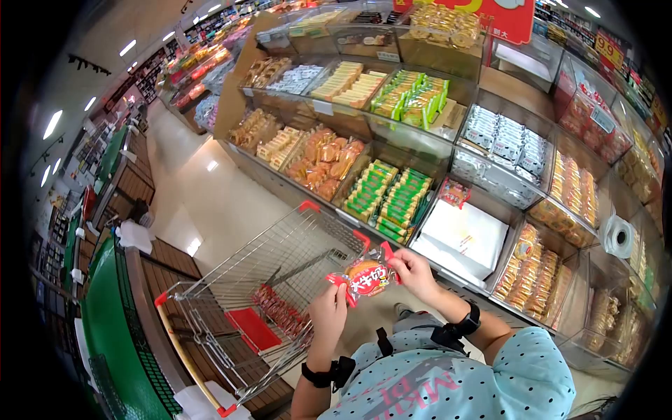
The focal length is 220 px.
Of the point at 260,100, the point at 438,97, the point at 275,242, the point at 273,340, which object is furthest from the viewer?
the point at 260,100

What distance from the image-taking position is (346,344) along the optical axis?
114.5cm

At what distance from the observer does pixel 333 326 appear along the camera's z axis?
0.318 metres

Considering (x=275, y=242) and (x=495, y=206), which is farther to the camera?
(x=275, y=242)

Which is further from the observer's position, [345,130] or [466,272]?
[345,130]

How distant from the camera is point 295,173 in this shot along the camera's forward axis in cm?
85.4

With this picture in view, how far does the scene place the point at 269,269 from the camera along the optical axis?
37.91 inches

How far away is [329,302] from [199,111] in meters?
1.975

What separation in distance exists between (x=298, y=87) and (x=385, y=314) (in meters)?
1.301

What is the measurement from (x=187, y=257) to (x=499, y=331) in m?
2.104

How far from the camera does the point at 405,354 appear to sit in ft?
1.008

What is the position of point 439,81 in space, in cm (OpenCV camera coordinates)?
(30.7, -42.4, 61.4)

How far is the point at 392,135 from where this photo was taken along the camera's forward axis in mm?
720

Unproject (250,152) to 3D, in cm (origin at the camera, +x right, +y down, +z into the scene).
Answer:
(-54.1, -27.9, 104.6)

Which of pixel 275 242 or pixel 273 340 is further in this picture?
pixel 275 242

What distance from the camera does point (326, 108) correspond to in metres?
0.710

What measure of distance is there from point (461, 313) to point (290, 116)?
1176 mm

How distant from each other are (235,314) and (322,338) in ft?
1.936

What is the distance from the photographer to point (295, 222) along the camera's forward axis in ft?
3.116

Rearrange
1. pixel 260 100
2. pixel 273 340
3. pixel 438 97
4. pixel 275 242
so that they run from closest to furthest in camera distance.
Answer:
pixel 438 97
pixel 273 340
pixel 275 242
pixel 260 100

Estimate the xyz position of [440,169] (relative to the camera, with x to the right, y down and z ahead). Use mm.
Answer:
(326, -124, 730)

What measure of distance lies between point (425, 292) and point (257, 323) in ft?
2.284

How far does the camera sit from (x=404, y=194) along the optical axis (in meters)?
0.735
